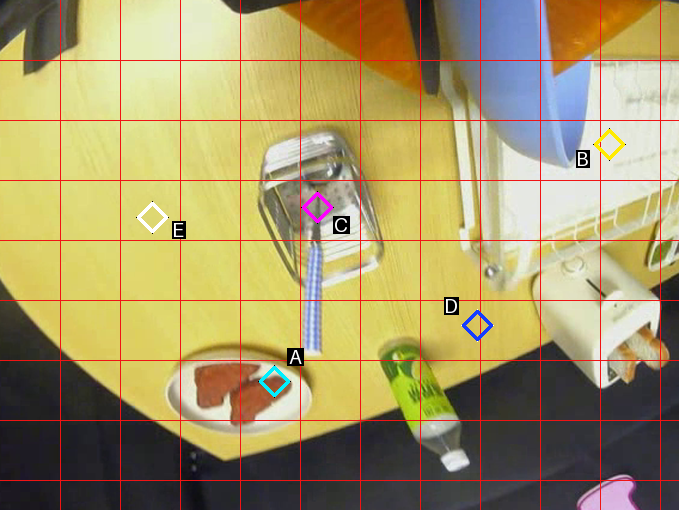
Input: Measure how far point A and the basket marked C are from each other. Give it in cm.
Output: 28.0cm
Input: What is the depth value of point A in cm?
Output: 48.7cm
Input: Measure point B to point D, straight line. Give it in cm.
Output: 35.3cm
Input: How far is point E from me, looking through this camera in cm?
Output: 33.0cm
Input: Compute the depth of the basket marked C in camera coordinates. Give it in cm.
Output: 34.8cm
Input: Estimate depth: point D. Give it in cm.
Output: 54.8cm
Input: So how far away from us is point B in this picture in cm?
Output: 37.9cm
